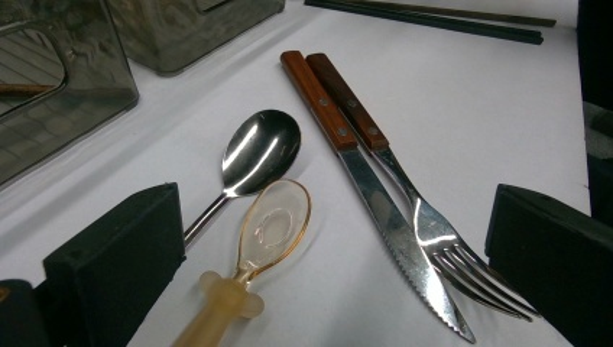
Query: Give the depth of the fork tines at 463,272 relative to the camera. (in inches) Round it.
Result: 6 inches
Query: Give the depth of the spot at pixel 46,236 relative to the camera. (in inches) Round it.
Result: 5 inches
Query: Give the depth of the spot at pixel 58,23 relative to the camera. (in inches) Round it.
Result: 5 inches
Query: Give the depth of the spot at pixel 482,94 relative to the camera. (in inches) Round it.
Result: 10 inches
